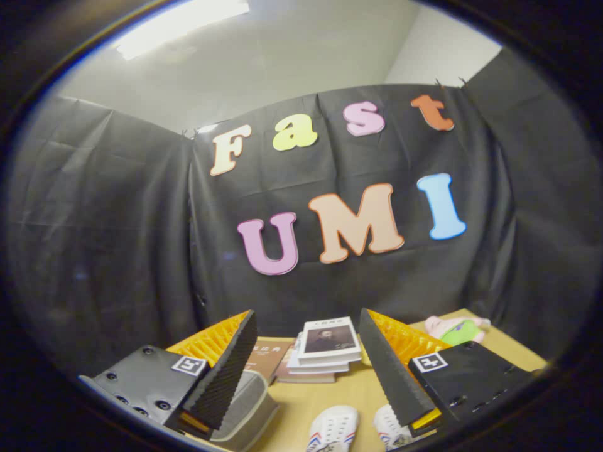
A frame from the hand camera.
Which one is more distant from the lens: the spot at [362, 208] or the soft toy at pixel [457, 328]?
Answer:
The spot at [362, 208]
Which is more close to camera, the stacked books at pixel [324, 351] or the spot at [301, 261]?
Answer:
The stacked books at pixel [324, 351]
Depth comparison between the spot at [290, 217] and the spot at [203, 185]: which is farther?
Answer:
The spot at [203, 185]
